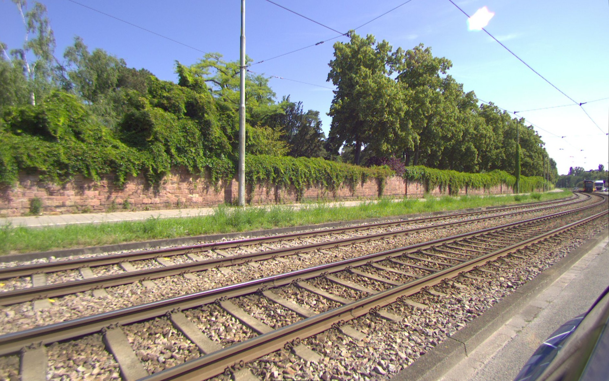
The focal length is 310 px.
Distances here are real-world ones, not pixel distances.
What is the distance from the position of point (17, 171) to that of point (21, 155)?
575 millimetres

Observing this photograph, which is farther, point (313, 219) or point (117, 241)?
point (313, 219)

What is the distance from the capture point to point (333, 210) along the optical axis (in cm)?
1305

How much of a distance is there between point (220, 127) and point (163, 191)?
3.98m

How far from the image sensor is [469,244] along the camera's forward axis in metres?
8.40

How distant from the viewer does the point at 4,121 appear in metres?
10.8

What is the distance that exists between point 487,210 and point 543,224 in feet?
18.9

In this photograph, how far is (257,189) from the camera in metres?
17.0

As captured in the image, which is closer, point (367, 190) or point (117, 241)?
point (117, 241)

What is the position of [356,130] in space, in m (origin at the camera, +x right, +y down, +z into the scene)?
(5.06, -4.87, 28.43)

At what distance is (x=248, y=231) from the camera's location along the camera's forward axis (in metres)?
8.86

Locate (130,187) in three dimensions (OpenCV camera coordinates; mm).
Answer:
(-6864, 28, 12748)

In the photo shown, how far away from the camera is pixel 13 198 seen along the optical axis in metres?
10.3

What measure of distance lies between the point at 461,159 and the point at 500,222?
3771 centimetres

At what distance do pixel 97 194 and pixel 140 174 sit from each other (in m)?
1.69

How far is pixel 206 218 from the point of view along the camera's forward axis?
9.08 metres

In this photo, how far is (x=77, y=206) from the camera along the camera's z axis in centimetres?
1153

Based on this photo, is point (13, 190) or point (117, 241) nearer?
point (117, 241)

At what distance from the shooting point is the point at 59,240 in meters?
6.56

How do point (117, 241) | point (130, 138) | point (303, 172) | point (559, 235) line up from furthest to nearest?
point (303, 172)
point (130, 138)
point (559, 235)
point (117, 241)

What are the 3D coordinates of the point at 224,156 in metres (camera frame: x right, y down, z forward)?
(-3.73, -1.42, 15.41)

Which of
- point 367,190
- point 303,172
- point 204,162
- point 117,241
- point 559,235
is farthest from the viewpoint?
point 367,190

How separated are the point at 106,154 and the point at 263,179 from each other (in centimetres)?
754
